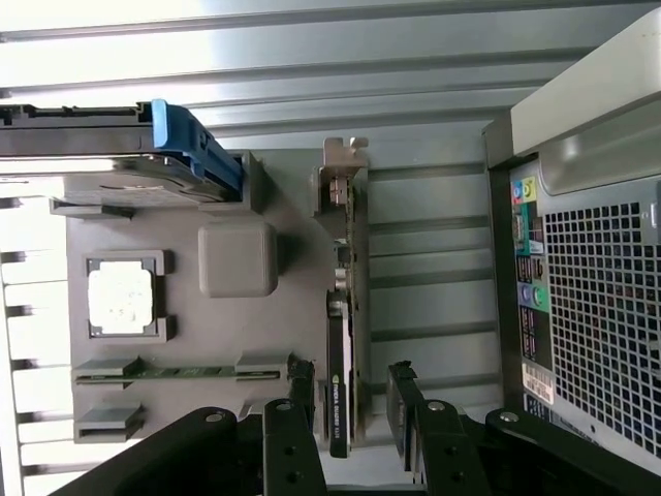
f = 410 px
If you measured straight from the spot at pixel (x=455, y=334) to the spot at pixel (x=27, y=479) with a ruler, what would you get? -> About 34 centimetres.
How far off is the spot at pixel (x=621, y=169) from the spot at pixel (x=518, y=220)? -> I'd say 9 centimetres.
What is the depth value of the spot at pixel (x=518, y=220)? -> Its depth is about 27 centimetres.
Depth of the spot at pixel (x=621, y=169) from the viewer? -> Its depth is about 18 centimetres.
